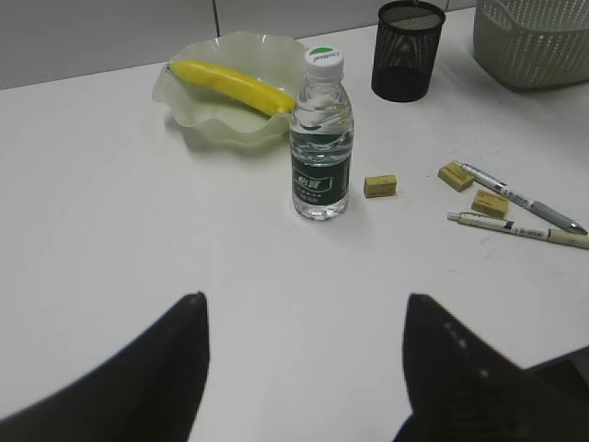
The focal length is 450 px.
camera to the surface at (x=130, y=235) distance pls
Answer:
45.6 cm
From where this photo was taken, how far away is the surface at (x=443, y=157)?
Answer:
52.6 cm
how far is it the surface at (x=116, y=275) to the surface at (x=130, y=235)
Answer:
4.8 cm
